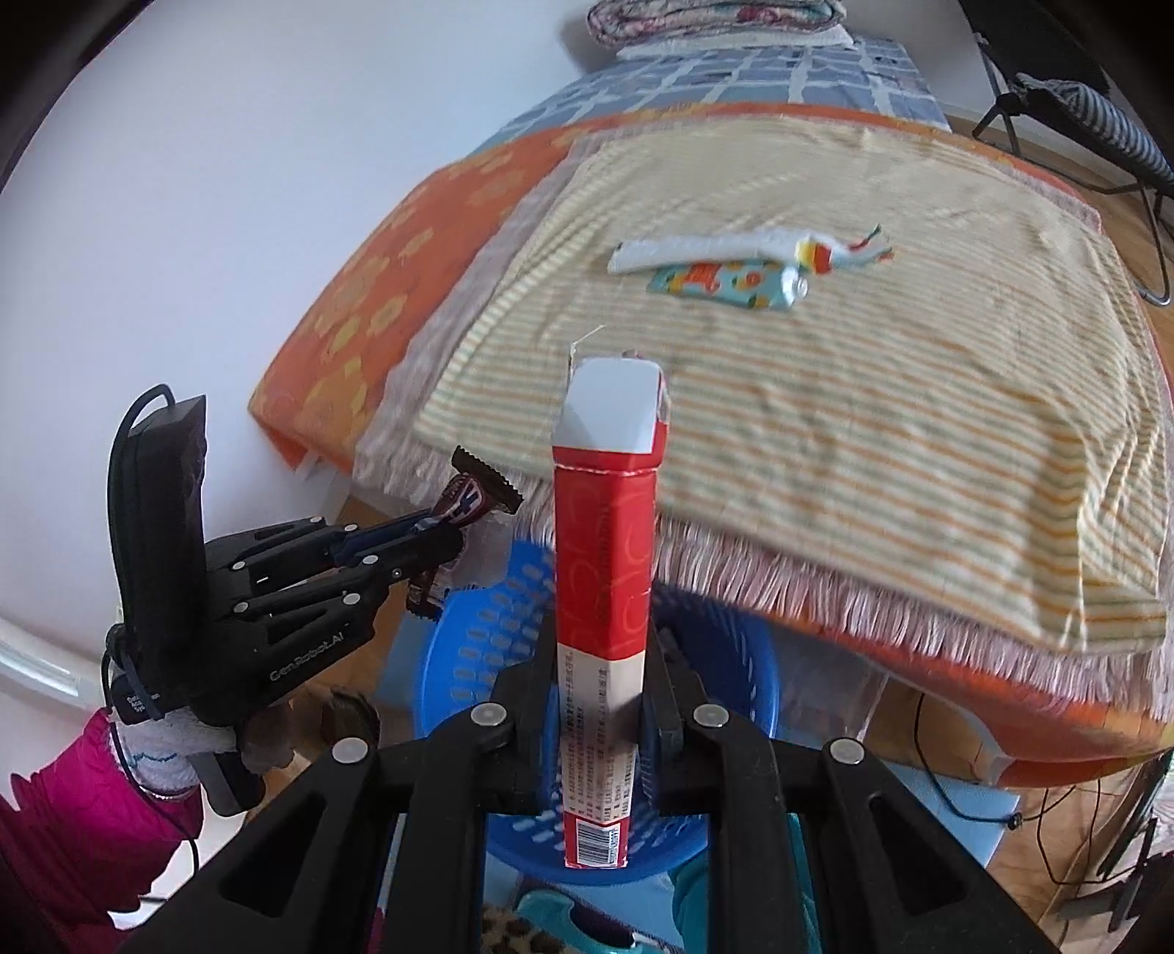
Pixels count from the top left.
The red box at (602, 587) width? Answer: approximately 1.9 cm
